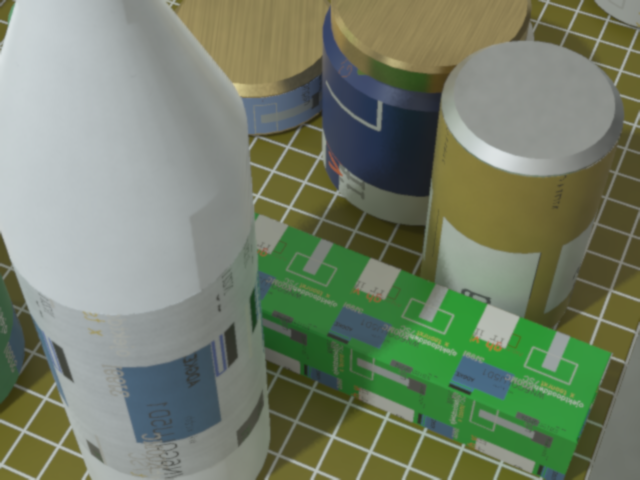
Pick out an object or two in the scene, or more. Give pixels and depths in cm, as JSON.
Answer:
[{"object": "box", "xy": [425, 351], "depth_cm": 46.3}]

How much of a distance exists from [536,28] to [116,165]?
374 mm

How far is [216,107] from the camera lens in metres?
0.319

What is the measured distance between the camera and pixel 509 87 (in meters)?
0.432

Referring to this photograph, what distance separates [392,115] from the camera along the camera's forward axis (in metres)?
0.485

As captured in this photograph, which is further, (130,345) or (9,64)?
(130,345)

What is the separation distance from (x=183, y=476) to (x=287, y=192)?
0.561 feet

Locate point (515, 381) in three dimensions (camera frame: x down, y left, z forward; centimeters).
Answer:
(5.4, -7.5, 45.5)

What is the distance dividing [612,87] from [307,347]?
0.156 metres

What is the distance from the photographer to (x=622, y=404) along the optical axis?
4.799 ft

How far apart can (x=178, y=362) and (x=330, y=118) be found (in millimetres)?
186

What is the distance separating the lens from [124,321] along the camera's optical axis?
13.56 inches

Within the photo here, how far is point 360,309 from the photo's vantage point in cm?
47.5

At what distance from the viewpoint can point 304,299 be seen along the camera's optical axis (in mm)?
477

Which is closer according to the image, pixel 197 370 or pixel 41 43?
pixel 41 43

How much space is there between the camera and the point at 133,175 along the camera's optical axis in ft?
1.000

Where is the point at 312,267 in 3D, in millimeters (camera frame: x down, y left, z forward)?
(11, 3, 487)
